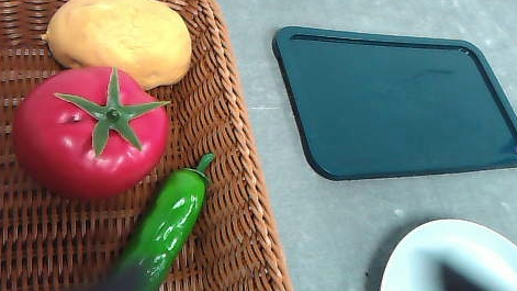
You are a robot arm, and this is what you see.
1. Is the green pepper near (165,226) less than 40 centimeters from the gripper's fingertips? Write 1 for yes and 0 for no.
1
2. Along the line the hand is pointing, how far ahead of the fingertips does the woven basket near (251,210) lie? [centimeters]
Along where the gripper points, the separation between its tips and the woven basket near (251,210) is 16.7 centimeters.
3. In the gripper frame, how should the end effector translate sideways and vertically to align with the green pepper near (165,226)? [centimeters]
To line the gripper up with the green pepper near (165,226) in its own frame, it should move 7.6 centimeters to the left and 7.9 centimeters down.
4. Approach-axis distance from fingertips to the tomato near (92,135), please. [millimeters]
Moving straight along its axis, the tool tip reaches the level of the tomato near (92,135) after 150 millimeters.
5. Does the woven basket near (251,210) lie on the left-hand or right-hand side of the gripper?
With respect to the fingers, the woven basket near (251,210) is located on the left.
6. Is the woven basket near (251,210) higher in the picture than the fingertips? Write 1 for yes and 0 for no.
1.
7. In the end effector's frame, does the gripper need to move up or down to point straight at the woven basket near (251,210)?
For pointing at the woven basket near (251,210), the required vertical shift in the tool frame is down.
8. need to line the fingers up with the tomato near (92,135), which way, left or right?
Relative to the gripper, the tomato near (92,135) is on the left.
